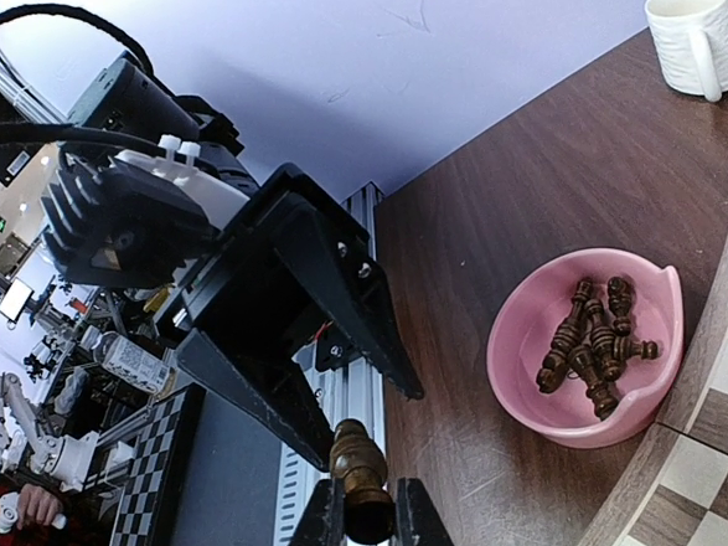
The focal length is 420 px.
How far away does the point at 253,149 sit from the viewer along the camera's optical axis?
607 mm

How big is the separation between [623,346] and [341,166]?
19.45 inches

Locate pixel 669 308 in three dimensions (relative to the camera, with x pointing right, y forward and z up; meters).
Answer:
(0.174, 0.197, -0.020)

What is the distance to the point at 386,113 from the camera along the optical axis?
56.5 centimetres

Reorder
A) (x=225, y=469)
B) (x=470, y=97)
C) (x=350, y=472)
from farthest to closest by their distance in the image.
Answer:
(x=470, y=97) > (x=225, y=469) > (x=350, y=472)

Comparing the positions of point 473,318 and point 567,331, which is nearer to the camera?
point 567,331

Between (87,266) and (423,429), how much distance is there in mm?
270

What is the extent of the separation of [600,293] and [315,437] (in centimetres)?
21.6

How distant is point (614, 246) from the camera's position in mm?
285

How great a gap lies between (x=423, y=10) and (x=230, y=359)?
49.9 cm

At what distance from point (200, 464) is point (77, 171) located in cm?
49.6

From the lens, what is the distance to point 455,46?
1.628 ft

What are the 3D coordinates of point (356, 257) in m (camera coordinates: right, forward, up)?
(-0.003, 0.184, 0.007)

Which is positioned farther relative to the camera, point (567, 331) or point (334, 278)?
point (567, 331)

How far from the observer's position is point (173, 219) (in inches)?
4.87

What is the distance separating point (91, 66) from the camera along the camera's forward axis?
1.596ft

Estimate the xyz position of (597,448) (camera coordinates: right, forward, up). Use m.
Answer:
(0.140, 0.211, -0.105)

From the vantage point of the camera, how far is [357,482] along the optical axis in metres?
0.10

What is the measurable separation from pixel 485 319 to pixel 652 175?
0.19 metres

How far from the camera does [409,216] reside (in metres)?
0.51

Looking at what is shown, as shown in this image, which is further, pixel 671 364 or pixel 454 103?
pixel 454 103

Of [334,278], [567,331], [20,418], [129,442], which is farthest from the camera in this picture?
[20,418]

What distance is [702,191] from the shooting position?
247 mm
